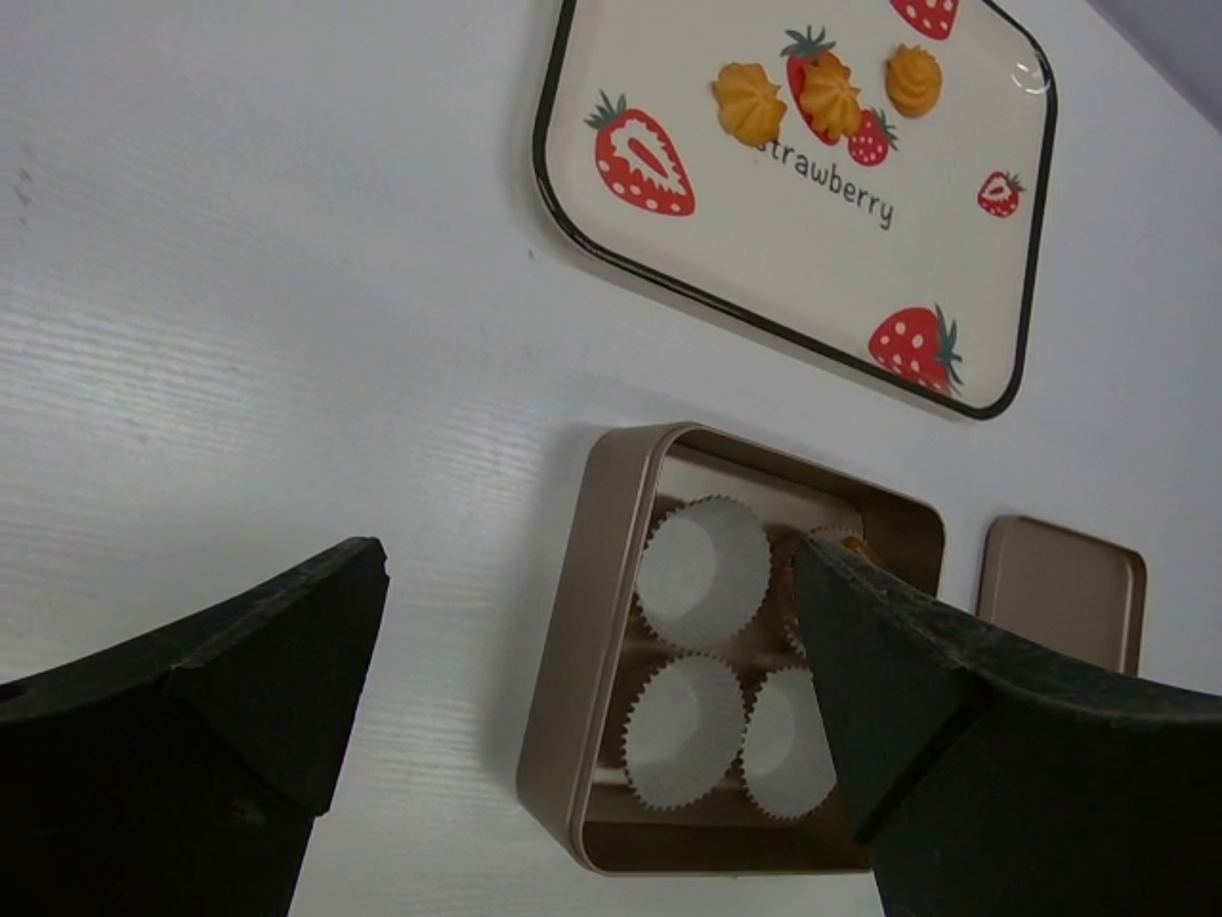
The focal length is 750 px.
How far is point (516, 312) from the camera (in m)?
0.33
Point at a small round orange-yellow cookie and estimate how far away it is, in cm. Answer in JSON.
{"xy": [753, 113], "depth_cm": 37.3}
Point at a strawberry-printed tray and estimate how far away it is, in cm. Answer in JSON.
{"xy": [825, 170], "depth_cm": 41.6}
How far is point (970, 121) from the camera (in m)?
0.48
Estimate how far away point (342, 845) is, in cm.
29.2
